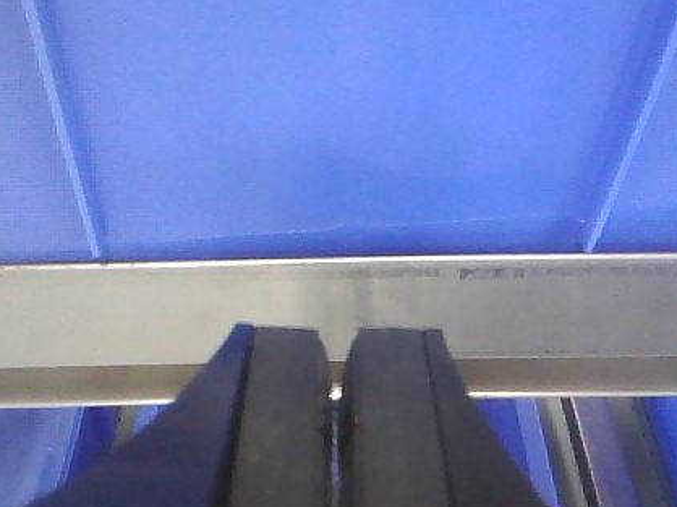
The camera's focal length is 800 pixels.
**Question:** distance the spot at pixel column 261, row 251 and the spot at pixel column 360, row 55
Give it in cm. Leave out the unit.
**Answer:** 8.8

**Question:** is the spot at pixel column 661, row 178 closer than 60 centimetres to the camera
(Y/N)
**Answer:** Y

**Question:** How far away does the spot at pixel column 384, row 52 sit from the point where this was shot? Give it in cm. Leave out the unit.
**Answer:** 24.4

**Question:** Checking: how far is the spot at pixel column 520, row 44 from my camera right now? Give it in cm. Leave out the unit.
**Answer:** 24.5

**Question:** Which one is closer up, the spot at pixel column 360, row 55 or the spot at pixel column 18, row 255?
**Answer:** spot at pixel column 360, row 55

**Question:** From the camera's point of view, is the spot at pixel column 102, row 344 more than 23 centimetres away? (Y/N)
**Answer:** Y

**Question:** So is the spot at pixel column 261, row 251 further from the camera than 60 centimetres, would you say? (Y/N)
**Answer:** N

